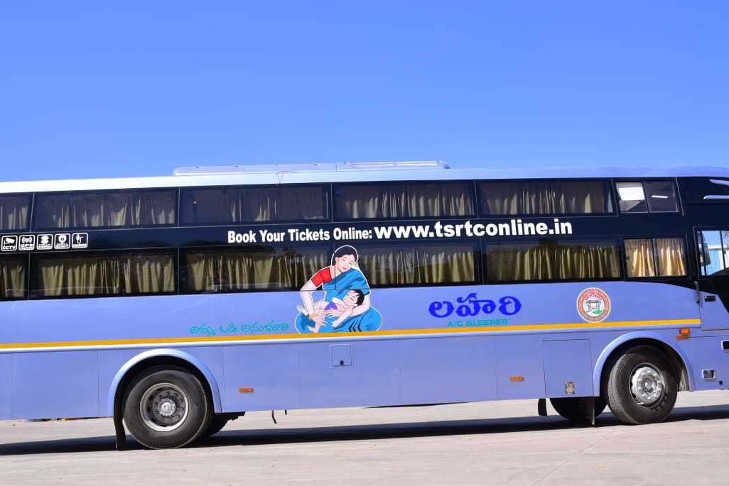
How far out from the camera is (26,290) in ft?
38.4

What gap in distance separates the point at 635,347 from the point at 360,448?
463cm

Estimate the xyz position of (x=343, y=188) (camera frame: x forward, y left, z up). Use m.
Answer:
(12.35, 0.32, 0.84)

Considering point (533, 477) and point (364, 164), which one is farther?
point (364, 164)

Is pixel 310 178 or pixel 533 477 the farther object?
pixel 310 178

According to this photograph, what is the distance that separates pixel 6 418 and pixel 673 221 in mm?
10506

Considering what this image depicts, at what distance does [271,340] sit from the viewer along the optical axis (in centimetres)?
1182

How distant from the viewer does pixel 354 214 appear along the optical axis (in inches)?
481

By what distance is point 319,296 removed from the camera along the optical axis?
12.0 meters

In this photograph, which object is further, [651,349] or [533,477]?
[651,349]

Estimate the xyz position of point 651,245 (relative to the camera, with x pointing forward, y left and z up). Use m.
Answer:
(12.50, -4.50, -0.04)

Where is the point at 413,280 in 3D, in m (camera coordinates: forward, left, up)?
(12.06, -0.75, -0.57)

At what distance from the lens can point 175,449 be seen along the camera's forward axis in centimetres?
1159

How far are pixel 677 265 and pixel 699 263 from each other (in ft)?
1.25

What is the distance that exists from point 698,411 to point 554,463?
762 centimetres

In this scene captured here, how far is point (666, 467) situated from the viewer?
755 centimetres

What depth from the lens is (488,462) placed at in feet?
28.1

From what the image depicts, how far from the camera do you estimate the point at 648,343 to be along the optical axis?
1233 cm

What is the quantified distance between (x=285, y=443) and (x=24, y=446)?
15.9 feet

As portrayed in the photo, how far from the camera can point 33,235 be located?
11860 millimetres

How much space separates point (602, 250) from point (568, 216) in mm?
753
